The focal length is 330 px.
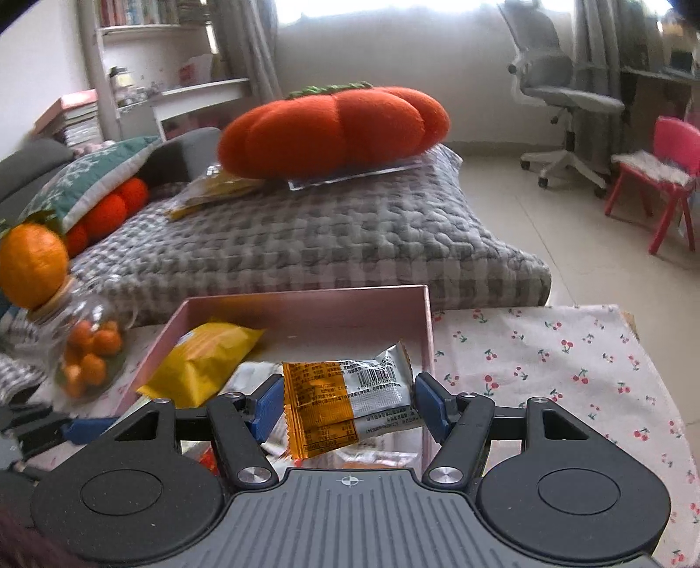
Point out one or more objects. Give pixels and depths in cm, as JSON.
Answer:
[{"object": "box", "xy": [350, 310], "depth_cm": 29.4}, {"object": "orange-and-silver snack packet", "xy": [346, 398], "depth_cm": 13.0}]

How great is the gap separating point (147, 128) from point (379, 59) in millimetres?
1362

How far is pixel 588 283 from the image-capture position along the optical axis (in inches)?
30.35

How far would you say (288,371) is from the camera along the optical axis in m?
0.14

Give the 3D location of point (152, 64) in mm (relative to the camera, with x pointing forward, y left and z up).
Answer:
(1253, 1165, 1390)

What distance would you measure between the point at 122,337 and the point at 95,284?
0.14 metres

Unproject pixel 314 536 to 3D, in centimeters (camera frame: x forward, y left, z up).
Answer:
(4.2, 0.6, -3.7)

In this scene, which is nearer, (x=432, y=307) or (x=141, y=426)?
(x=141, y=426)

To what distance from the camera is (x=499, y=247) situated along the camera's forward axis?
30.4 cm

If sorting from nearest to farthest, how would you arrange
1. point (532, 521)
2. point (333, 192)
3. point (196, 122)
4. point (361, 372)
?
point (532, 521) < point (361, 372) < point (333, 192) < point (196, 122)

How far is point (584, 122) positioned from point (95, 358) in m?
2.10

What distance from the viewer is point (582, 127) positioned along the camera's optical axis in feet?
4.10

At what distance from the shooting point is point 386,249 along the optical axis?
1.032 ft

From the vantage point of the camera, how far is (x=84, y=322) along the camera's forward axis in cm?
28.9

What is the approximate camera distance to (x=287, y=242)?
1.127ft

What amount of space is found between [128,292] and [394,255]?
0.34 meters

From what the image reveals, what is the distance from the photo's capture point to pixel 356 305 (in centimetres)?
29.1

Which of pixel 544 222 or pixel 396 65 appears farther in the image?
pixel 396 65
